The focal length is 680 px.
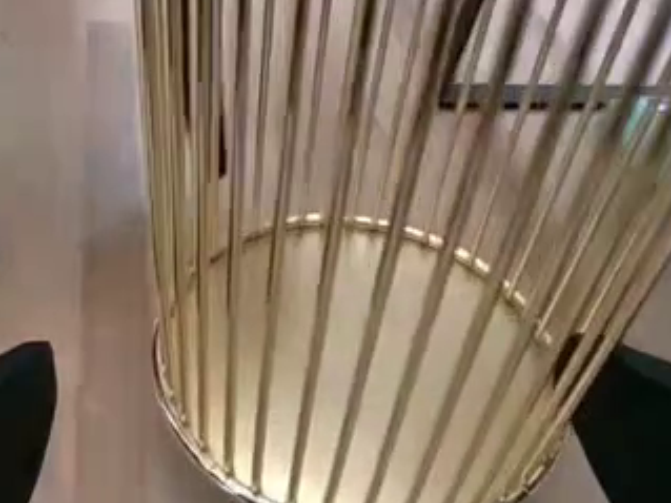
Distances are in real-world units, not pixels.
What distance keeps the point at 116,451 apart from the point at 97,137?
99 millimetres

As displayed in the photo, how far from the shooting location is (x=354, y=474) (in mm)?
119

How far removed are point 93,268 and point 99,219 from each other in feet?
0.05

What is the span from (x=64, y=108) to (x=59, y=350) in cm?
8.8

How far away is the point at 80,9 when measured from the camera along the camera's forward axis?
0.777 feet

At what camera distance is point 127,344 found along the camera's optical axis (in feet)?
0.48

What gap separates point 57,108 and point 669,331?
181mm

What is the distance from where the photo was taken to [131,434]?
134mm

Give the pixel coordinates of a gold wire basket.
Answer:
(423, 259)

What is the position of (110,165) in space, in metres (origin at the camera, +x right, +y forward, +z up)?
(-0.063, 0.185, 0.024)

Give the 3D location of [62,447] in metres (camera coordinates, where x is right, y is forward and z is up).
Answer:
(-0.054, 0.128, -0.039)

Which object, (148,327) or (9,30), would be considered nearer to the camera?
(148,327)

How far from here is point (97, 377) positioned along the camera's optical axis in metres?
0.14

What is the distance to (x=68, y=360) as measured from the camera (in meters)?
0.14

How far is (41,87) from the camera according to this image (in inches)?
7.95

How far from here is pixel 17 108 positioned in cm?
19.3

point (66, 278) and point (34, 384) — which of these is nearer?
point (34, 384)

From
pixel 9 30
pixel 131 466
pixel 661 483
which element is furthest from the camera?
pixel 9 30
